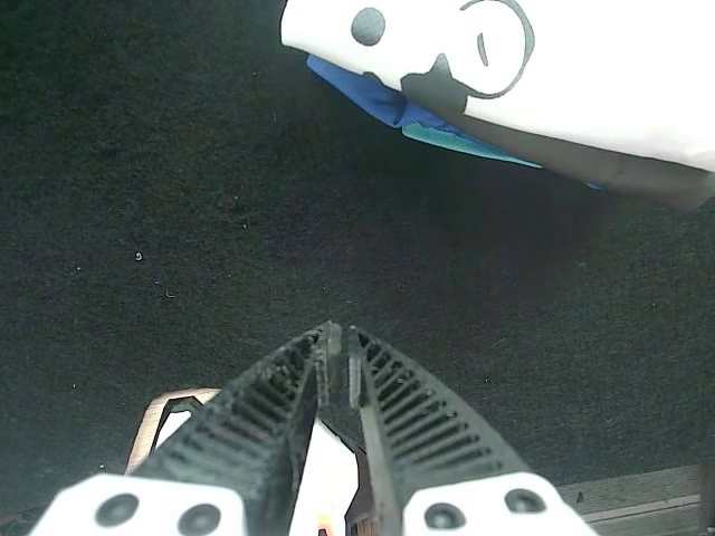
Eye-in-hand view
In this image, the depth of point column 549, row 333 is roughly 25.9 cm.
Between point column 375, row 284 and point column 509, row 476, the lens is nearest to point column 509, row 476.
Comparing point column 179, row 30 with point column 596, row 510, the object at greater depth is point column 596, row 510.
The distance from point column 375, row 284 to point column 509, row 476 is 16.7 cm.
